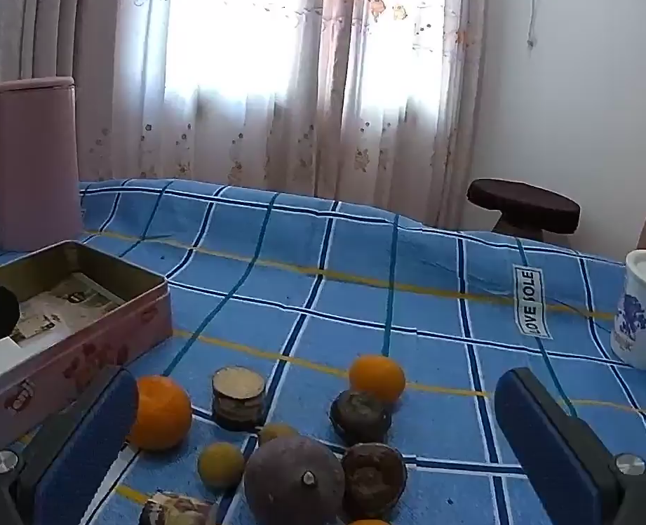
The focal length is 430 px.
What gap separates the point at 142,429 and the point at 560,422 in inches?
8.35

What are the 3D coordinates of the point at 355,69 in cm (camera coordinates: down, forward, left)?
(-77.2, 160.7, -13.2)

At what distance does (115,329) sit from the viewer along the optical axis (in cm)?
27.9

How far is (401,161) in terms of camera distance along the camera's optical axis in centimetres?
216.5

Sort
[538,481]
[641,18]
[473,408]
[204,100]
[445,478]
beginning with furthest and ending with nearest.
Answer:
[641,18], [204,100], [473,408], [445,478], [538,481]

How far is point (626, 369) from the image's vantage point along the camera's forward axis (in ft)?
1.117

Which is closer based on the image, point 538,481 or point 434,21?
point 538,481

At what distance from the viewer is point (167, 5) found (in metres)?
0.992

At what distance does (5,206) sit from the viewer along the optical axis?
426 millimetres

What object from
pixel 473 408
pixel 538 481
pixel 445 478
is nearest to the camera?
pixel 538 481

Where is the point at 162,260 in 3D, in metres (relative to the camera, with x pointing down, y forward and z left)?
(-0.001, 0.473, 0.185)

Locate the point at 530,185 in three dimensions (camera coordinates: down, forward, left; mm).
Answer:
(-423, 2202, -1172)

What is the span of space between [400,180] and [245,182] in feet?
3.361

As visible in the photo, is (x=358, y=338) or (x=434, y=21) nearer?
(x=358, y=338)

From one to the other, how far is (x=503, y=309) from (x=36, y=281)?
0.477m

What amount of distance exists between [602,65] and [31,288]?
8.715 feet

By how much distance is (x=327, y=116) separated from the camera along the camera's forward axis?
160.8 cm

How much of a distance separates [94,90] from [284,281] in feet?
2.973

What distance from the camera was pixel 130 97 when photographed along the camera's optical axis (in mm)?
1048

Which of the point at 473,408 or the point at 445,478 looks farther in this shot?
the point at 473,408

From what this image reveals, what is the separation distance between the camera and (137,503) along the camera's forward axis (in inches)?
7.38

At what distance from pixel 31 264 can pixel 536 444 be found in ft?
1.352

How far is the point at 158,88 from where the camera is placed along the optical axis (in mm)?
1087
